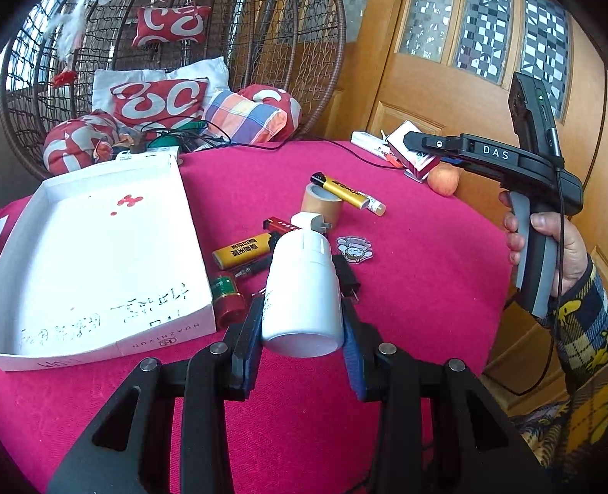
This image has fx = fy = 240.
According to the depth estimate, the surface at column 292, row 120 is 54.0 centimeters from the camera.
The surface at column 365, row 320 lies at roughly 21.4 centimeters from the camera.
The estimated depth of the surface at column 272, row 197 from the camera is 34.6 centimeters.
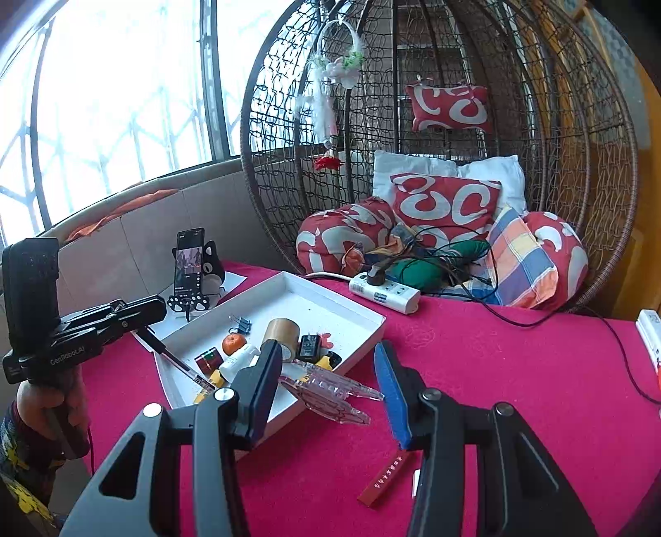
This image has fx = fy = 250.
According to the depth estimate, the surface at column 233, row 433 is 6.4 centimeters from the camera.
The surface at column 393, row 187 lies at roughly 82.4 centimeters from the camera.
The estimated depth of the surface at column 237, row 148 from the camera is 83.9 centimeters.
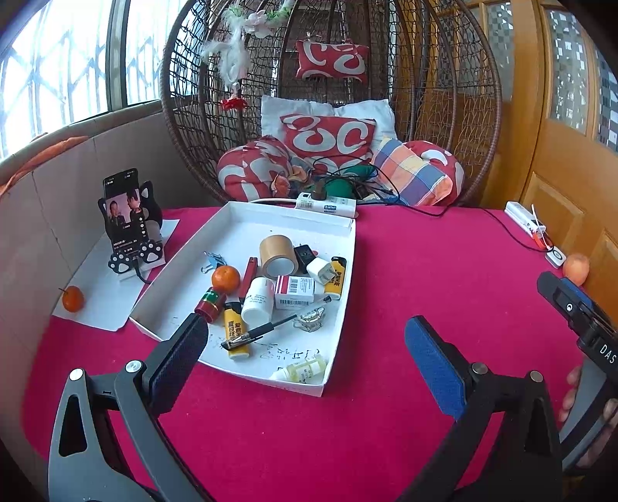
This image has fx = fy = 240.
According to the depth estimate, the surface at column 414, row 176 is 59.3 centimeters from the camera.
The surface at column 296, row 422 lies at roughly 19.3 centimeters from the camera.
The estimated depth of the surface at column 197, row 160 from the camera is 53.2 centimeters.
